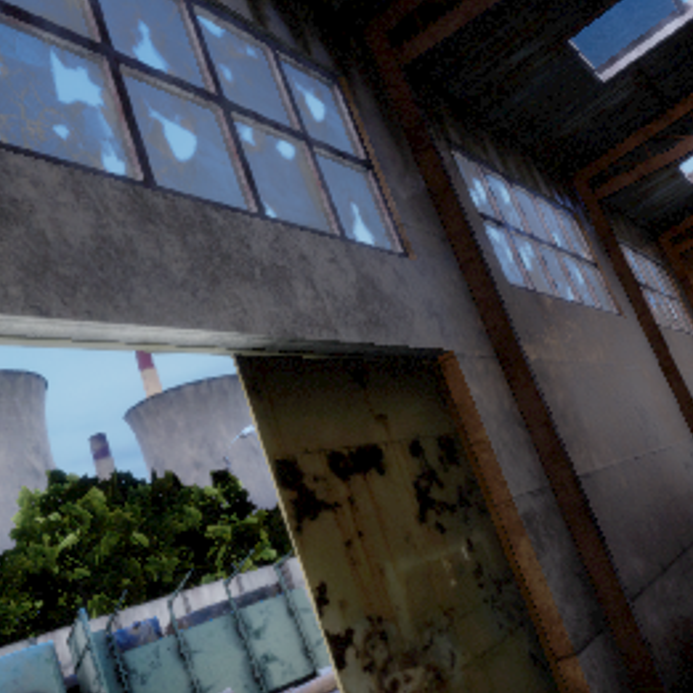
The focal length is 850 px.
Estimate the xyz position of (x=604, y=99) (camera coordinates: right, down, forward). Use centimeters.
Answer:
(427, -409, 1382)

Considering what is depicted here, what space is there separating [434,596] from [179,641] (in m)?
15.7

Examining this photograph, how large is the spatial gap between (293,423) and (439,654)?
1852 millimetres

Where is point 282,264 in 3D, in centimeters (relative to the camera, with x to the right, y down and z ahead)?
(-43, -57, 581)

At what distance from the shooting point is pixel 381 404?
6574 mm

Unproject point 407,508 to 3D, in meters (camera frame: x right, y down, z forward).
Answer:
(0.45, 1.17, 6.23)

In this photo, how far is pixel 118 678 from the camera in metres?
19.4

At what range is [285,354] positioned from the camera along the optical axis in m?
5.72

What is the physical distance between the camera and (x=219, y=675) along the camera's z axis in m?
20.2

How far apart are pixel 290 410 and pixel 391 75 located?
5130mm

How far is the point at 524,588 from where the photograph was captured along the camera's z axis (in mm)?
7159

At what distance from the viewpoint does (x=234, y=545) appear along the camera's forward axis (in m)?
34.3

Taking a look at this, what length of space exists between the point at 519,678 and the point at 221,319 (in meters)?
3.70

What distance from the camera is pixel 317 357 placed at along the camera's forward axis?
19.9 ft

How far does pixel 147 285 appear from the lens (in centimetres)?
454

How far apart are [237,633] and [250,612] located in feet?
2.01

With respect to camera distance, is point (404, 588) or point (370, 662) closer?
point (370, 662)

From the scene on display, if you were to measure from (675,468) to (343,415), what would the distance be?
8.49 meters

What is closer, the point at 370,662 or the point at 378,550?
the point at 370,662

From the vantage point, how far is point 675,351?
57.0 feet
